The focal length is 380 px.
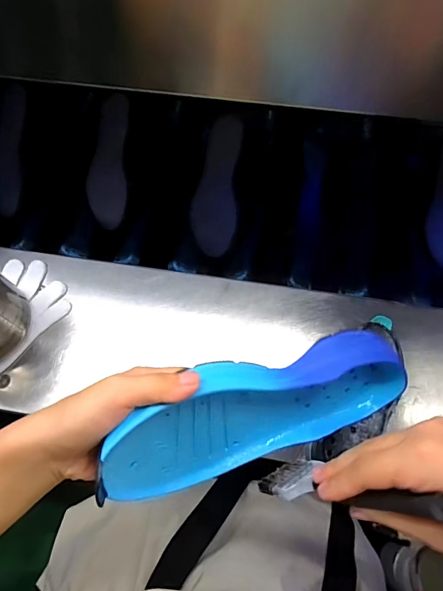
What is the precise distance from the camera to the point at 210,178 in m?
0.650

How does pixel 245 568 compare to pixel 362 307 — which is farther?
pixel 362 307

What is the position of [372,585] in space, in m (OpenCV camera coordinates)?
(0.156, 0.301, 0.397)

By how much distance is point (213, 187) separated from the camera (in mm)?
648

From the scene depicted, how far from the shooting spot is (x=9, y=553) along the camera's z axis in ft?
3.593

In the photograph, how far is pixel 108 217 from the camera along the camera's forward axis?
0.662 metres

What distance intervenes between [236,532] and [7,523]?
23.5 cm

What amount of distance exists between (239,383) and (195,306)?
30.1cm

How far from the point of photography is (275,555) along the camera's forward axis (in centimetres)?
37.0

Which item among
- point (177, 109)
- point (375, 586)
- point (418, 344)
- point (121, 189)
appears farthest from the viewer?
point (177, 109)

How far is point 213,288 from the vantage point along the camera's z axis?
0.572 meters

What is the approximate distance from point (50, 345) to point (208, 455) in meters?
0.347

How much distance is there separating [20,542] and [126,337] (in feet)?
3.221

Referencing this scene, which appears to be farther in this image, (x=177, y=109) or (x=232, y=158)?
(x=177, y=109)

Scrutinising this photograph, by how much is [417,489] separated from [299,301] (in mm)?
375

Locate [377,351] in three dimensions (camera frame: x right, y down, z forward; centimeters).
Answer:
(12.8, 4.6, 31.4)

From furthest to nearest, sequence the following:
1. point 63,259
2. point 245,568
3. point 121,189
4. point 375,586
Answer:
point 121,189
point 63,259
point 375,586
point 245,568

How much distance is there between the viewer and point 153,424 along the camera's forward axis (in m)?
0.248

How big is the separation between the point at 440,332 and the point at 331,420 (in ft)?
0.994

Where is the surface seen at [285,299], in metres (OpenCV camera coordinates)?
(0.093, 0.006, 0.558)

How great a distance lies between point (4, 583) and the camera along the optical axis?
1.068 m

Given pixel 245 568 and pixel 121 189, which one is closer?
pixel 245 568

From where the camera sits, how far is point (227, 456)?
12.05 inches
